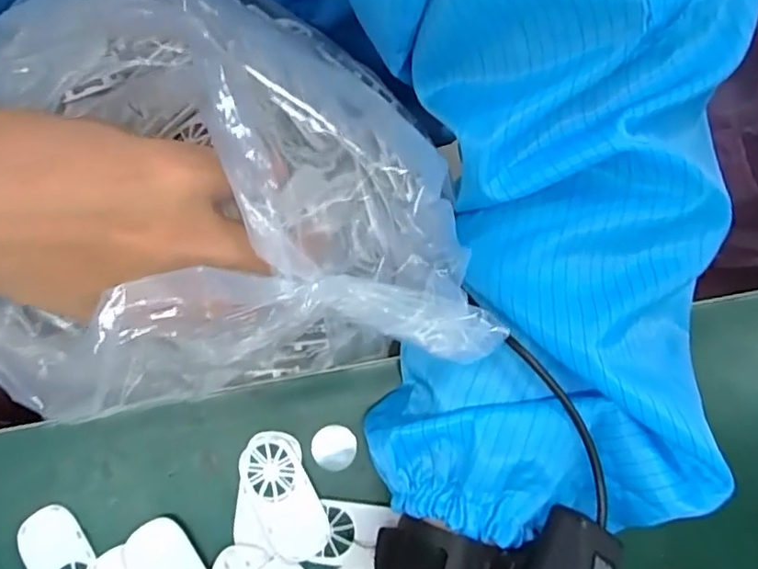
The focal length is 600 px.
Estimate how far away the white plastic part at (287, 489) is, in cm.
29.0
